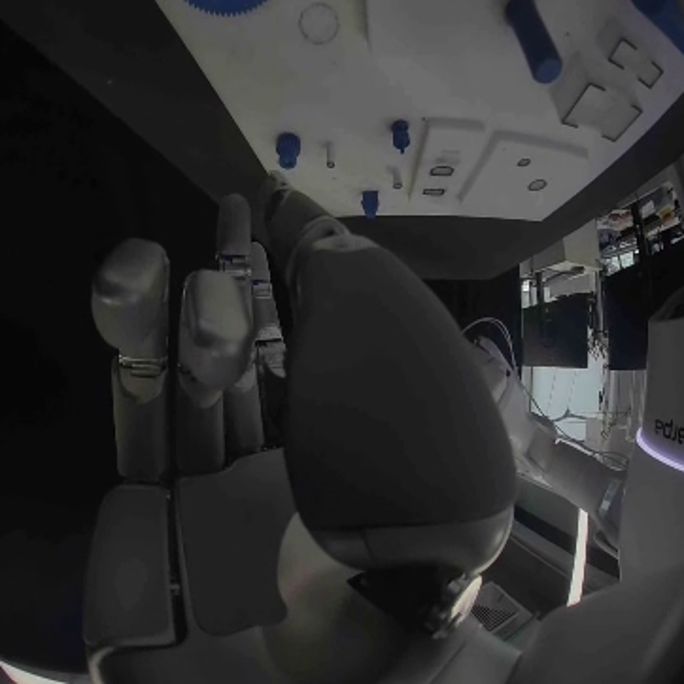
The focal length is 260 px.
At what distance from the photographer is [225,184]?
0.840ft

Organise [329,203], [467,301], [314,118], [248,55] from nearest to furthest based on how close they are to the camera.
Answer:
[248,55], [314,118], [329,203], [467,301]

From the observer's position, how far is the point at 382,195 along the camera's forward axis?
291 mm

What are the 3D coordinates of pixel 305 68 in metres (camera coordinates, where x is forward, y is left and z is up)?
(0.126, 0.019, 0.143)

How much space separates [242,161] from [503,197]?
308 mm

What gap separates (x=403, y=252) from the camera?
0.499m

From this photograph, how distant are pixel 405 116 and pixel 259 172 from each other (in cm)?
16.3

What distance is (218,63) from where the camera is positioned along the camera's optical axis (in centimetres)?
10.9

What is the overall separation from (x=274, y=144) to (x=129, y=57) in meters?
0.140

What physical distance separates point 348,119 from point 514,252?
1.490 ft

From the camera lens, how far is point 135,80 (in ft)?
0.333

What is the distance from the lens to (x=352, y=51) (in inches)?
4.52

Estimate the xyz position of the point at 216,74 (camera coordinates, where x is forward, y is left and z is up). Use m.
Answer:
(0.117, 0.082, 0.145)

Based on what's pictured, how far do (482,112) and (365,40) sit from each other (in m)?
0.109

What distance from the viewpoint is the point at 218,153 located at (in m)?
0.203

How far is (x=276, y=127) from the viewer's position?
176 mm

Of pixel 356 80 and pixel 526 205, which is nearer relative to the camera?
pixel 356 80

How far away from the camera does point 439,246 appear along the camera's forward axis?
1.492 ft

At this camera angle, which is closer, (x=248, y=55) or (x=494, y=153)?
(x=248, y=55)

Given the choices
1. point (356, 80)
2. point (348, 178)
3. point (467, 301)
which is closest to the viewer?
point (356, 80)

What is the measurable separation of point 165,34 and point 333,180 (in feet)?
0.667

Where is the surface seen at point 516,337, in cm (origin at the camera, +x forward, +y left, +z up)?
(133.3, -103.6, -0.9)

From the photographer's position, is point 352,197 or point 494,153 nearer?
point 494,153
